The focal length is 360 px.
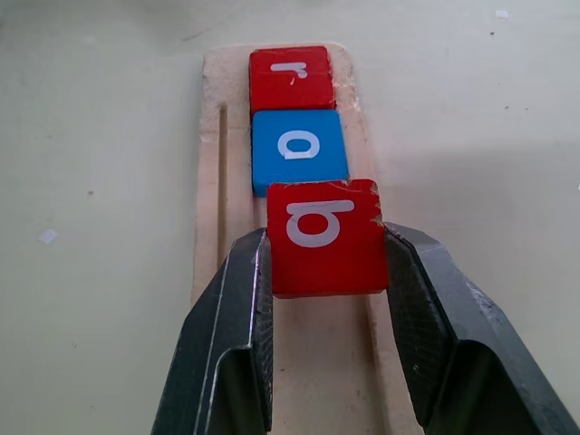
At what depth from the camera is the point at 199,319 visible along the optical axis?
0.06 m

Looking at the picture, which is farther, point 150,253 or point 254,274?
point 150,253

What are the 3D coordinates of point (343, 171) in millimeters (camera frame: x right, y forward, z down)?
(19, 119, -15)

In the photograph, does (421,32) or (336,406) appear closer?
(336,406)

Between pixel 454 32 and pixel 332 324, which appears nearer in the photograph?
pixel 332 324

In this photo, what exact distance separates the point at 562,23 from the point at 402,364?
7.08 inches

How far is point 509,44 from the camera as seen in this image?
0.16m

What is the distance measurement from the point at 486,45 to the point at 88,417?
204 millimetres

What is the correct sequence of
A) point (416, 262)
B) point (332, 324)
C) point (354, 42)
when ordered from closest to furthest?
point (416, 262)
point (332, 324)
point (354, 42)

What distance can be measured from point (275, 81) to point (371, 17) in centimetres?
6.8

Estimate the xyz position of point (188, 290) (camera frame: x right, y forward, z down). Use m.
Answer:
(-0.029, 0.108, 0.022)

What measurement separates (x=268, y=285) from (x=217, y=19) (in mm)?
135

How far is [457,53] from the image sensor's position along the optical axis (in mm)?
156

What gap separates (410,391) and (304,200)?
53mm

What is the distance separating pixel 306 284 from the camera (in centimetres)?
9.0

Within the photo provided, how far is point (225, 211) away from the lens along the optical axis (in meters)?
0.12

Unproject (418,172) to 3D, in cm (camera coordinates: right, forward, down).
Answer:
(4.9, 13.1, -1.6)

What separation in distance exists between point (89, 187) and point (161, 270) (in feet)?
0.14

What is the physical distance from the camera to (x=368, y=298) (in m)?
0.11

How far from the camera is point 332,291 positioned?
89mm

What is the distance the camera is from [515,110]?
14.3 cm

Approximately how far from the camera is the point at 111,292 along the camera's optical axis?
0.356ft

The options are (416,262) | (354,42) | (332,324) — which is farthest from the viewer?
(354,42)
